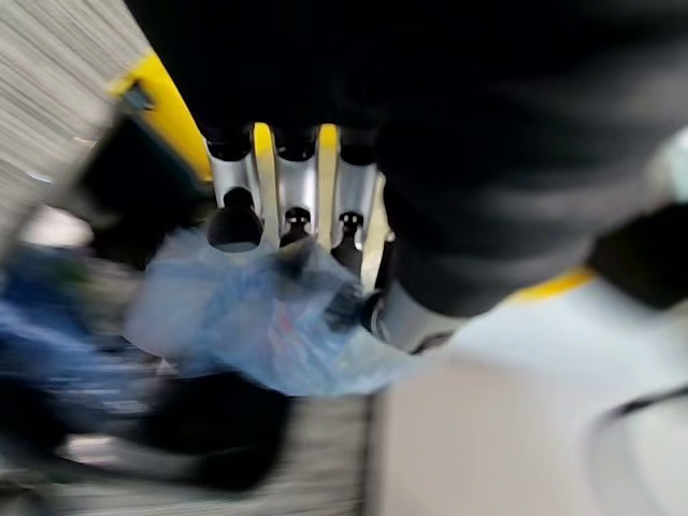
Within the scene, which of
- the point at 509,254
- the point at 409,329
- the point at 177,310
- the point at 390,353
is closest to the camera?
the point at 509,254

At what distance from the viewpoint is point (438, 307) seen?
0.08m

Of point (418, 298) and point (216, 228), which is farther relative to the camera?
point (216, 228)

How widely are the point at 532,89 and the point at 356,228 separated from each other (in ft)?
0.36

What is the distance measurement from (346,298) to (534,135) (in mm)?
94

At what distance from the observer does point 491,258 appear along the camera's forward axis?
0.212 ft

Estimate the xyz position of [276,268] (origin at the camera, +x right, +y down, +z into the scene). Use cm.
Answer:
(-3.2, -0.4, 14.5)

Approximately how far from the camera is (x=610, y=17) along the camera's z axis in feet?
0.12

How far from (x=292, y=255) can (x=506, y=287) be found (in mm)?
95

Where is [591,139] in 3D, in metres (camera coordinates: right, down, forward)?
(0.033, -0.019, 0.046)

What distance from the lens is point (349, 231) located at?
0.15m

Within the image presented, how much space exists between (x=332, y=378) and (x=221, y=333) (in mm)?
58

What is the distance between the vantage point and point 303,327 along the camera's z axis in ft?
0.45

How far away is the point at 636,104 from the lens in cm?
4.3

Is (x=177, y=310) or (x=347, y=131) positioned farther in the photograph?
(x=177, y=310)

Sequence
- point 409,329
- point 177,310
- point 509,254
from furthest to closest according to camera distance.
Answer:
point 177,310 → point 409,329 → point 509,254

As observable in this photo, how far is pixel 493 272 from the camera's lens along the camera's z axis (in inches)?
2.68

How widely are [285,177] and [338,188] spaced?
23mm

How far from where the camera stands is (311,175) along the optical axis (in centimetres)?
14.2

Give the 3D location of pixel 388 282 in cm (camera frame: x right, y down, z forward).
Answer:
(0.9, 0.1, 8.6)

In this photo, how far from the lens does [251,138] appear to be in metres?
0.13
